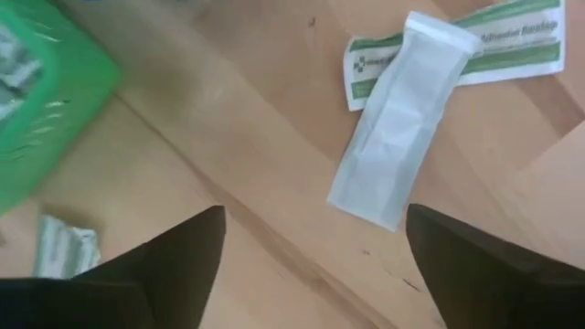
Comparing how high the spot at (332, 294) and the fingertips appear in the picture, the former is lower.
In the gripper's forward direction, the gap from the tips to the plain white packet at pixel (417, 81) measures 3.5 centimetres.
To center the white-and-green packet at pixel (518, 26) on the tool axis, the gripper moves 8.2 centimetres to the right and 6.7 centimetres up.
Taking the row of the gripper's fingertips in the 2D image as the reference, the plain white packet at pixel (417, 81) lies above it.
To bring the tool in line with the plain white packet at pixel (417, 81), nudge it right.
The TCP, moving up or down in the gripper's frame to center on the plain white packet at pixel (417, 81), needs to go 4.5 centimetres up.
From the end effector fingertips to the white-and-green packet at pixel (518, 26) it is 11.2 centimetres.
